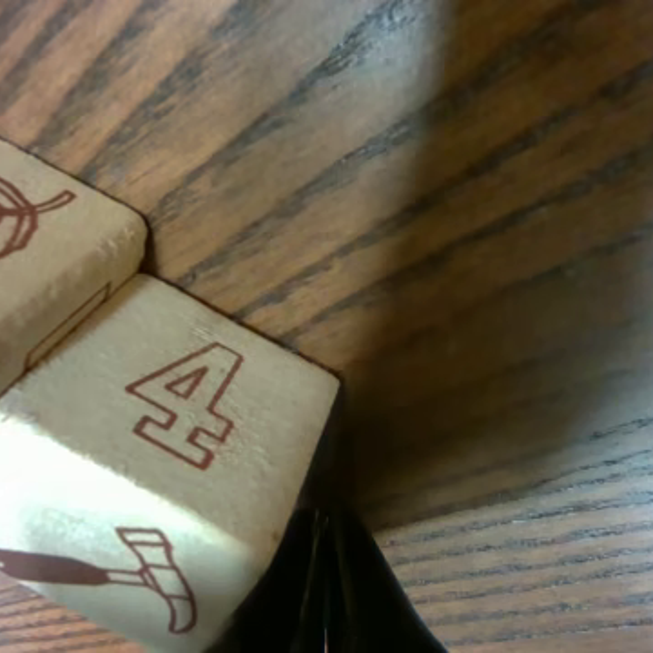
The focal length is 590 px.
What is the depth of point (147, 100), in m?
0.066
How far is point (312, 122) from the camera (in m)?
0.063
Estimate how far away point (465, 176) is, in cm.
6.2
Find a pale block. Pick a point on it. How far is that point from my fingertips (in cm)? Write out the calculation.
Where the fingertips would meet: pixel (321, 540), depth ≈ 9.5 cm
Pale block: pixel (149, 438), depth ≈ 5.9 cm
Ahead = object depth - fingertip depth = 5.9 - 9.5 = -3.6 cm
Right of the fingertips ≈ -1.7 cm
Down from the fingertips ≈ -2.3 cm
Straight-line distance = √(ahead² + right² + down²) = √((-3.6)² + (-1.7)² + (-2.3)²) = 4.6 cm
